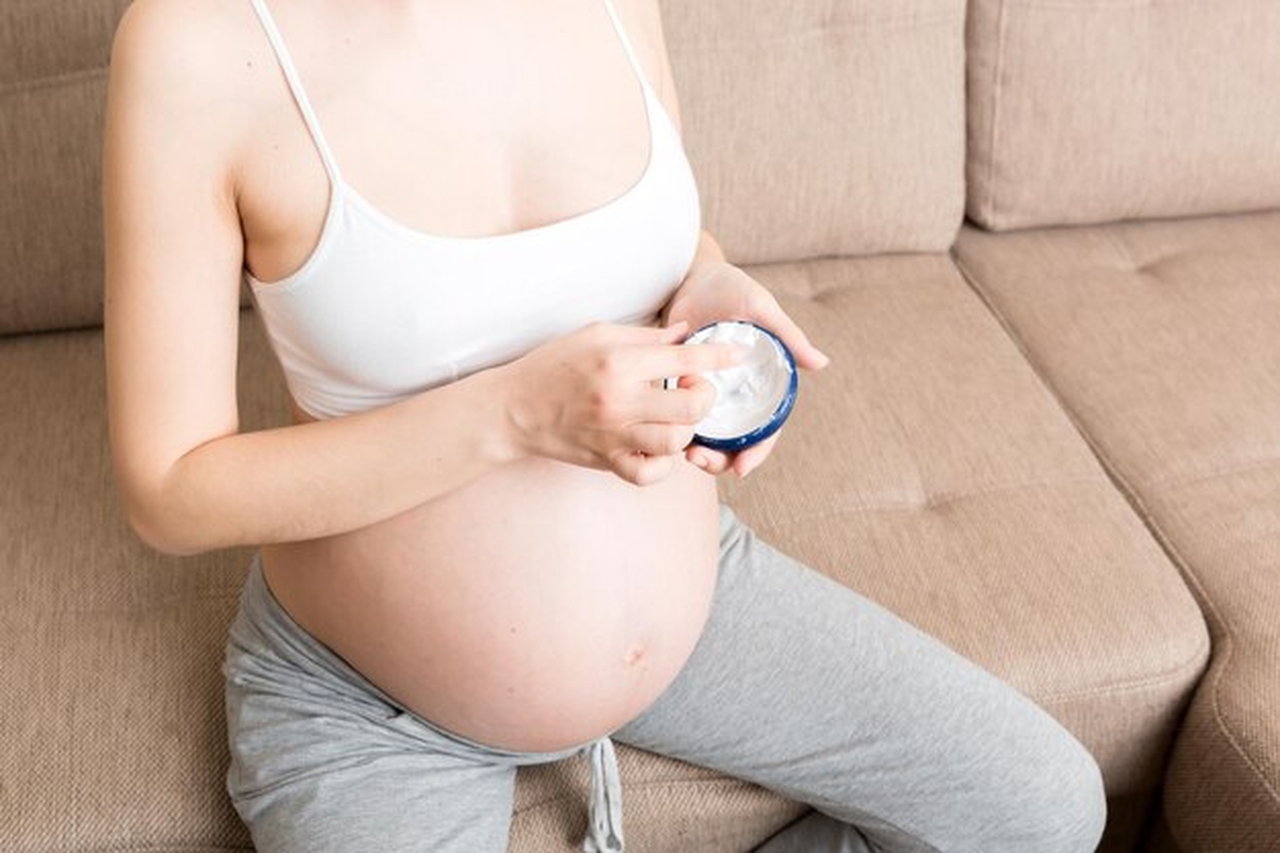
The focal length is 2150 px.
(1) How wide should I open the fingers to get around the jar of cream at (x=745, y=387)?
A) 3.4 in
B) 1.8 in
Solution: A) 3.4 in
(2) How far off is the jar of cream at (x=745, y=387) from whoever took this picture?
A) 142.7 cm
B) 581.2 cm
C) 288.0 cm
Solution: A) 142.7 cm
